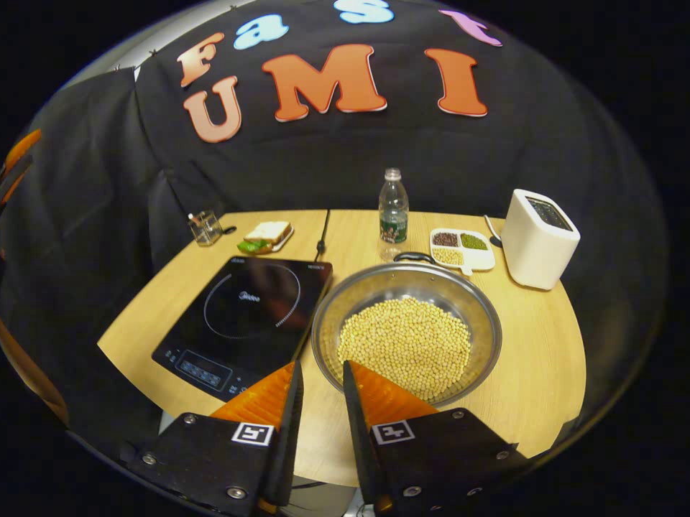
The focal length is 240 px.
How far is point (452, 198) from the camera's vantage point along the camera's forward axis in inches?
26.34

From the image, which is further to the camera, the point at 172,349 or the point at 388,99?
the point at 388,99

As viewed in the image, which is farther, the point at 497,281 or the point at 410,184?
the point at 410,184

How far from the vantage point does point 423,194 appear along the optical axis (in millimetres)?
684

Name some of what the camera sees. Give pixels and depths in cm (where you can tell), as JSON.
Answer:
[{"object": "white toaster", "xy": [537, 237]}, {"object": "pot", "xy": [408, 331], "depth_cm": 31.4}, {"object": "table", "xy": [540, 373]}, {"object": "dark handle", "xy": [409, 255], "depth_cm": 40.5}, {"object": "induction cooktop", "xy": [246, 315], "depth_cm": 32.1}, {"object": "small glass jar", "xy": [205, 228]}]

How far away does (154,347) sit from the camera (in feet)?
0.956

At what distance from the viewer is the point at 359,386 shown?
10.4cm

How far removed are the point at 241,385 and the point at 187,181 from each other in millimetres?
917

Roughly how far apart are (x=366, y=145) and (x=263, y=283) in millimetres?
533

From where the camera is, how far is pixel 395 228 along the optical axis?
436mm

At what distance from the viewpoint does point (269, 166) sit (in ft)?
2.243

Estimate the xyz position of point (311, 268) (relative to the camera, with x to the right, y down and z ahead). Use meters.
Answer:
(-0.061, 0.020, 0.418)

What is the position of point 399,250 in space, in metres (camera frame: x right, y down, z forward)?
(0.117, -0.020, 0.479)

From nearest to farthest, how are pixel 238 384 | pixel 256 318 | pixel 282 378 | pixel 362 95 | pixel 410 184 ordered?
pixel 282 378, pixel 238 384, pixel 256 318, pixel 362 95, pixel 410 184

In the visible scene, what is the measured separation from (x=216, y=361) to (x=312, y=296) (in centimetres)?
18.6

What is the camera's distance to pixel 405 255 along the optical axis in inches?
15.99

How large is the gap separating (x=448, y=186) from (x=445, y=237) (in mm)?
234

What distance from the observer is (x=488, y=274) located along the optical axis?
42.1 cm
